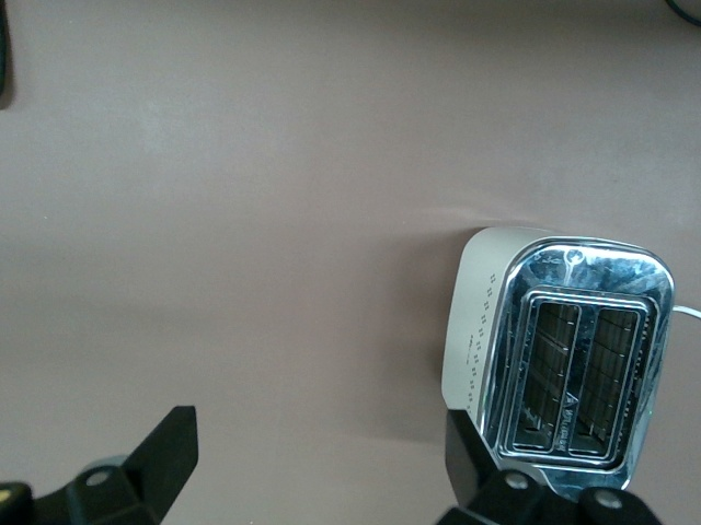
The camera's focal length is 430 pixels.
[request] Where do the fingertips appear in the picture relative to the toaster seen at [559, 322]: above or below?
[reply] Below
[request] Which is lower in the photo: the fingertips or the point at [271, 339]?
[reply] The fingertips
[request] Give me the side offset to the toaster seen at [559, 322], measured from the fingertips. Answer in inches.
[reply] 8 inches to the right
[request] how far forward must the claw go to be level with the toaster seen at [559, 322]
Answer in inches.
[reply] About 8 inches
